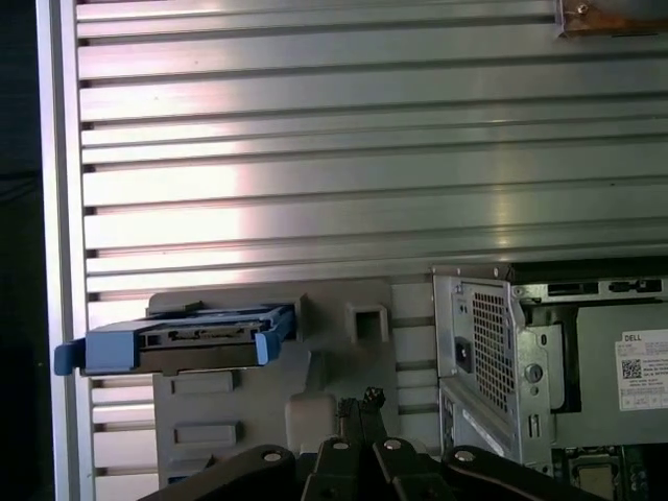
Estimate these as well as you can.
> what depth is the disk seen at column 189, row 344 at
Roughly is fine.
9 in
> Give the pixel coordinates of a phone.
phone not visible
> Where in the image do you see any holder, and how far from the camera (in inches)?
column 355, row 325, 13 in
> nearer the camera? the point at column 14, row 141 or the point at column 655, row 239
the point at column 655, row 239
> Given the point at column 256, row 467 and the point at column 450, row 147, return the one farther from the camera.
the point at column 450, row 147
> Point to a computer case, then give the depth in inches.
column 492, row 344, 11 in
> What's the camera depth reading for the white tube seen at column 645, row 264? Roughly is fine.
not in view
